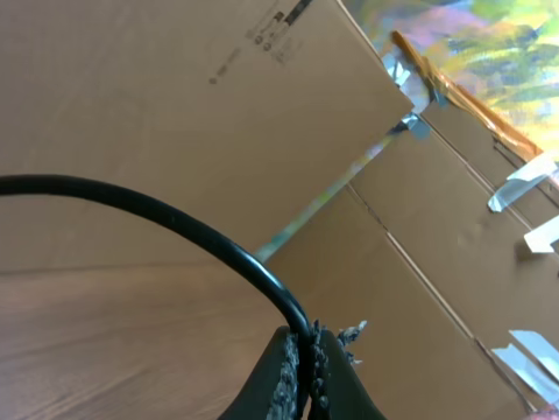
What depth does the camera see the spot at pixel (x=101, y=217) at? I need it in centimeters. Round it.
77 cm
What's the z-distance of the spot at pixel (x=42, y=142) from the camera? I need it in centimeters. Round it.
58 cm
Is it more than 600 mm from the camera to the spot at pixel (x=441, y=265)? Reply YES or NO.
YES
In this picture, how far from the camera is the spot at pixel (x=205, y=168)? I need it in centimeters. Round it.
82 cm
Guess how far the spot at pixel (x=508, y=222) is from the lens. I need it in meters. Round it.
0.98 m
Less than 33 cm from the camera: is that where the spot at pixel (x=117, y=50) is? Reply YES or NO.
NO
